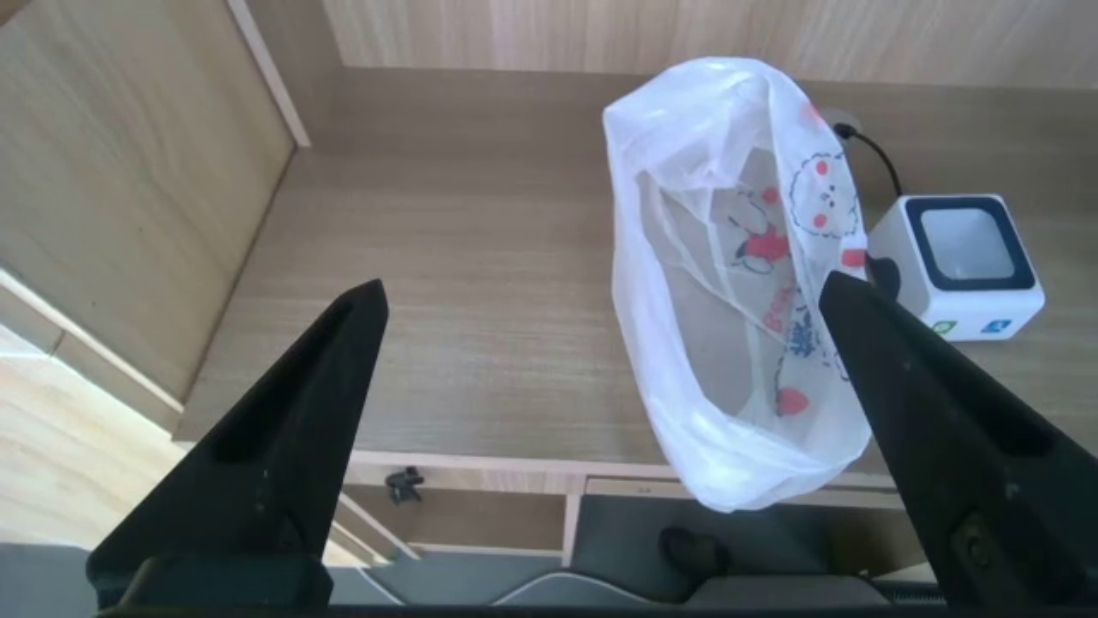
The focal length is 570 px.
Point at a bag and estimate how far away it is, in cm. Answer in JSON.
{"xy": [738, 212], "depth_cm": 52.1}
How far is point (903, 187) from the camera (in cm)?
54.8
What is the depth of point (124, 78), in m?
0.357
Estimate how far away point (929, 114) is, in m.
0.607
